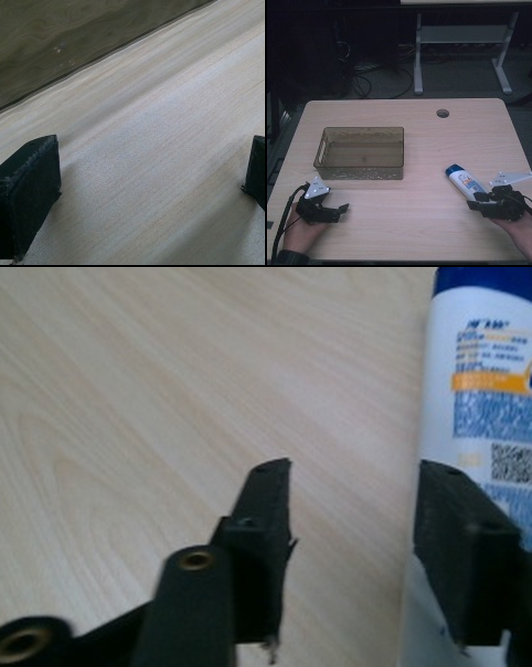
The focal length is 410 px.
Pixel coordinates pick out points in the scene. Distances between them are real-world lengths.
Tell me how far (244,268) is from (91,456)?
0.443 feet

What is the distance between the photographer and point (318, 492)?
0.166 metres

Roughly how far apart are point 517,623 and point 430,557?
24 millimetres

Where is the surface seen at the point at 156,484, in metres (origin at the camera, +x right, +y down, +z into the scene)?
(-0.047, 0.008, 0.189)

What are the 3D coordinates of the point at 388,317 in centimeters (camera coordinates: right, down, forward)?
(6.1, -7.4, 19.6)

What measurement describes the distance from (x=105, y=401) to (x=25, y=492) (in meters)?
0.057

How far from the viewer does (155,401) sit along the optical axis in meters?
0.212

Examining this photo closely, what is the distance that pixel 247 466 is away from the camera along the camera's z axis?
18.0cm

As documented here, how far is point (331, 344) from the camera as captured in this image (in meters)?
0.198

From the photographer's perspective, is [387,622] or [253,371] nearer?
[387,622]

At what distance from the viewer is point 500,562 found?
0.067m

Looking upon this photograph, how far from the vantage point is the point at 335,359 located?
19.3 centimetres

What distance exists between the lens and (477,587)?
6.9 centimetres

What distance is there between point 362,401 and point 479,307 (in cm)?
5.9

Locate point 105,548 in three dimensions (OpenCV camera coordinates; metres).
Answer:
(-0.066, 0.034, 0.181)

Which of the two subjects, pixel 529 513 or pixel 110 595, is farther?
pixel 110 595

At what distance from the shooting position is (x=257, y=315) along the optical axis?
0.723 ft

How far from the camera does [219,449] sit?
0.618 ft

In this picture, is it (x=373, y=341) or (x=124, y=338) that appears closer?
(x=373, y=341)

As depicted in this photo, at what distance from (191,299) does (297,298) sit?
63 mm

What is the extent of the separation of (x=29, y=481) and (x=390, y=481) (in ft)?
0.554

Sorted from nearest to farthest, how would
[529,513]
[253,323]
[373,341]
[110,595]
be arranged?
[529,513] → [110,595] → [373,341] → [253,323]

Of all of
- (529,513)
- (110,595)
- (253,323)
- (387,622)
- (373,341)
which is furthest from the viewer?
(253,323)
